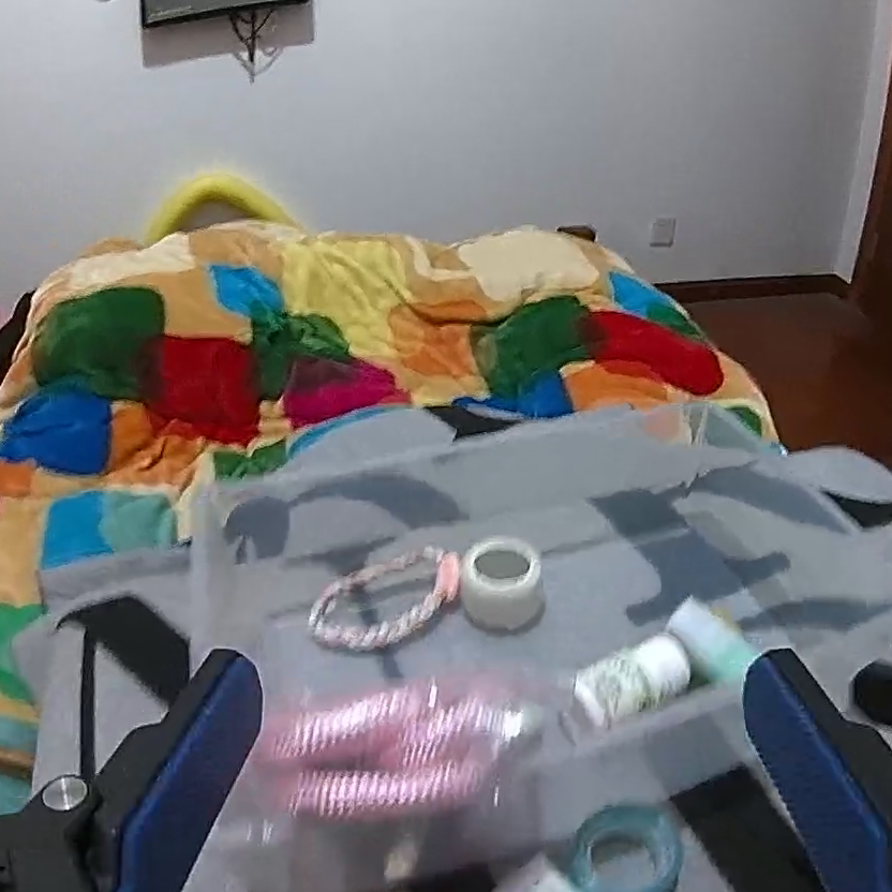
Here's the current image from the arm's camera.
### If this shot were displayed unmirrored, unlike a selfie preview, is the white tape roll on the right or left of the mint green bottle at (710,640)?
left

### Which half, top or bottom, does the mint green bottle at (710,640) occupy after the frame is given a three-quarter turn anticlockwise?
bottom

